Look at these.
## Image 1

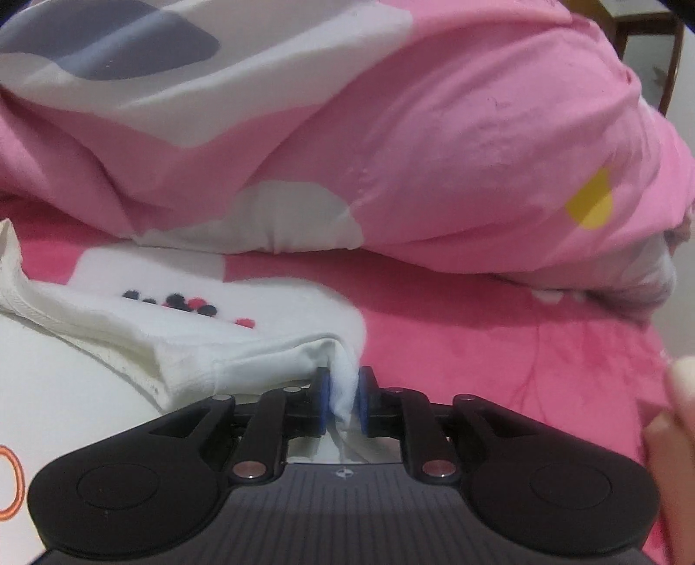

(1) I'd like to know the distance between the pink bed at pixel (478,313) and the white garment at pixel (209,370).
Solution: 7.5 inches.
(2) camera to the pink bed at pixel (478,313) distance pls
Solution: 9.0 inches.
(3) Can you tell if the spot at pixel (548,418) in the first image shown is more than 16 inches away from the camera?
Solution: No.
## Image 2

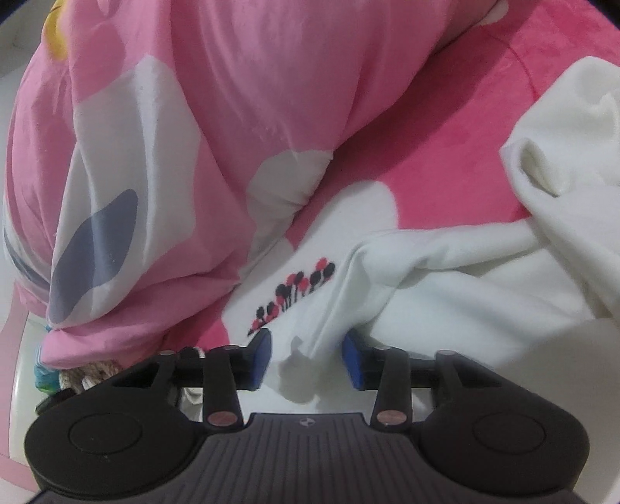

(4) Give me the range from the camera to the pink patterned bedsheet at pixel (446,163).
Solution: 5.6 inches.
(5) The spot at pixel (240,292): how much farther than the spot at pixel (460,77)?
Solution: 4.4 inches.
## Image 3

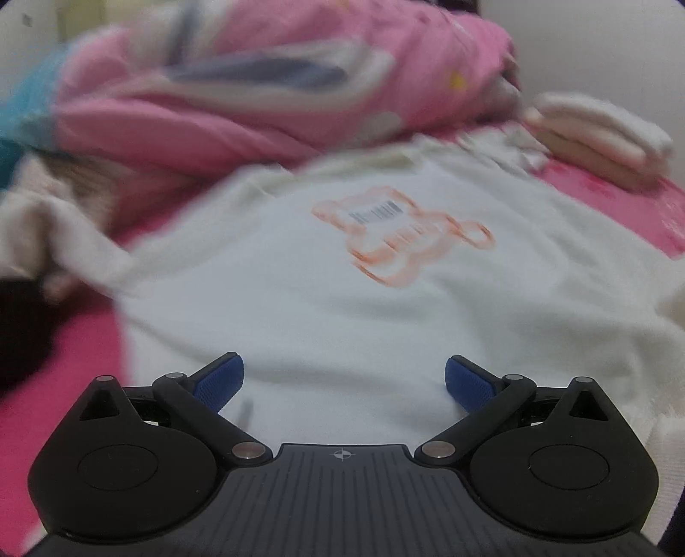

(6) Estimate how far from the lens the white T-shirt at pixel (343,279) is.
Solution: 9.4 inches.
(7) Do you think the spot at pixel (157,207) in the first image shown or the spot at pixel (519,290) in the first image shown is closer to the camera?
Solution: The spot at pixel (157,207) in the first image shown.
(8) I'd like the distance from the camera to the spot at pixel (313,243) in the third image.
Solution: 11.3 inches.
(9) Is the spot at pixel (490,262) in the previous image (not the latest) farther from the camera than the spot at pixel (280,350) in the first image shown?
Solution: No.
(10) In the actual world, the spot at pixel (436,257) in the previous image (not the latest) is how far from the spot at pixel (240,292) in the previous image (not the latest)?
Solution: 7.5 inches.
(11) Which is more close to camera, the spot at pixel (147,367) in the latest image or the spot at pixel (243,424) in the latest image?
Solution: The spot at pixel (243,424) in the latest image.
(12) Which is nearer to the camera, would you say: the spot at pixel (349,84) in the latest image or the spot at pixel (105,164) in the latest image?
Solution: The spot at pixel (105,164) in the latest image.
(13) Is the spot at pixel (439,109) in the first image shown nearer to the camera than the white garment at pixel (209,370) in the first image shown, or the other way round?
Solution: The white garment at pixel (209,370) in the first image shown.
